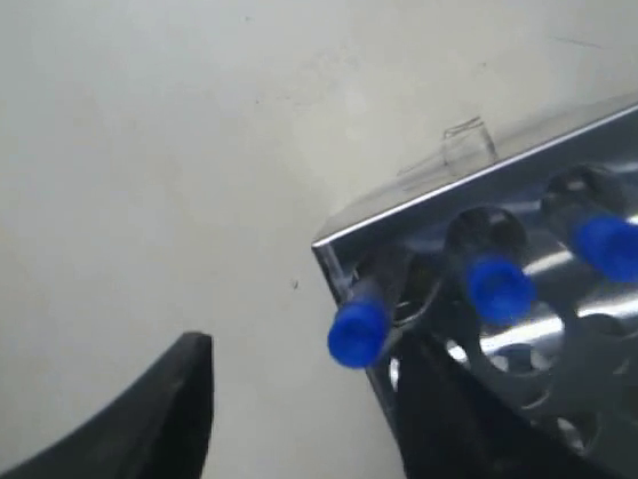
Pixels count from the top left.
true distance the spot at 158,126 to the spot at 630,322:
18.3 centimeters
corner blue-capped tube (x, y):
357,332
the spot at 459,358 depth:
15.1 centimeters
